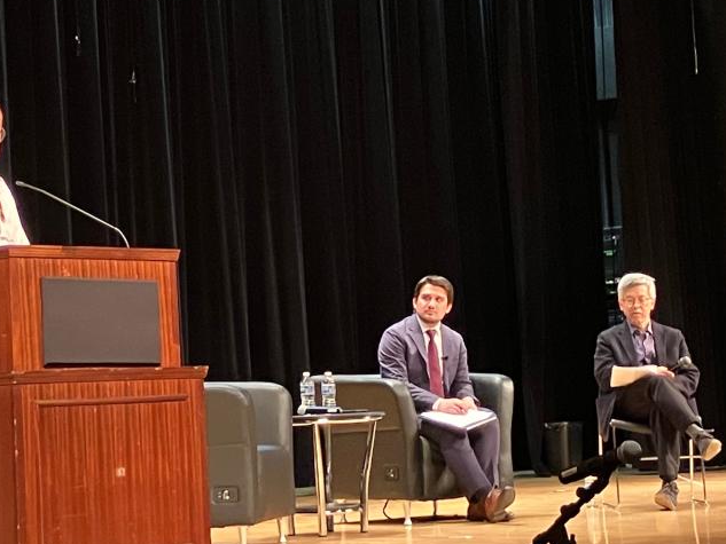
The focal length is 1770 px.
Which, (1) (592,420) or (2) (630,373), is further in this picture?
(1) (592,420)

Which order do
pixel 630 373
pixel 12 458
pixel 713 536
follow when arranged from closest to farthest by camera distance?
pixel 12 458
pixel 713 536
pixel 630 373

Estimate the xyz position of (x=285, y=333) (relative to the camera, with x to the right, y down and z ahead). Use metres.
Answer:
(-0.44, 0.35, 10.07)

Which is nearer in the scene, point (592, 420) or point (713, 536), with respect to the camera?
point (713, 536)

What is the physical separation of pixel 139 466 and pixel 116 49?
531 cm

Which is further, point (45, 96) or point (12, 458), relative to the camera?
point (45, 96)

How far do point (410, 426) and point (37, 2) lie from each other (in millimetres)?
3114

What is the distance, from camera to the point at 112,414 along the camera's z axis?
4.23 m

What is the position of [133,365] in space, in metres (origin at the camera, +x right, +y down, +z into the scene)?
(-0.56, 0.23, 4.31)

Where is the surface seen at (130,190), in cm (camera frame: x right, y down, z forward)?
(-123, -43, 930)

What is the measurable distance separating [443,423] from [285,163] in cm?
295

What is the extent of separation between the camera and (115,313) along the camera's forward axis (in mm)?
4262

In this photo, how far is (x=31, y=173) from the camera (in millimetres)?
8859

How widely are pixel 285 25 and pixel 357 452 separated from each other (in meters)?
3.44

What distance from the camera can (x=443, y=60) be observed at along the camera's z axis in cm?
1095

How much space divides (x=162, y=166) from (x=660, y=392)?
10.3ft

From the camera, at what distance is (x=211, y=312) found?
9.66 meters

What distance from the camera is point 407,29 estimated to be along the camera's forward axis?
10840 millimetres

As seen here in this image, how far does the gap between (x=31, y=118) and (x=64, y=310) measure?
493 centimetres

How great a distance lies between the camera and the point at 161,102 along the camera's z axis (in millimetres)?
9368

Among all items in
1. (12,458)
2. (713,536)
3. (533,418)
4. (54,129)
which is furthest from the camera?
(533,418)

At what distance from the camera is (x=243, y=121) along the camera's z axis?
991cm

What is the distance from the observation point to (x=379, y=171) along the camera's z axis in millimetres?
10605
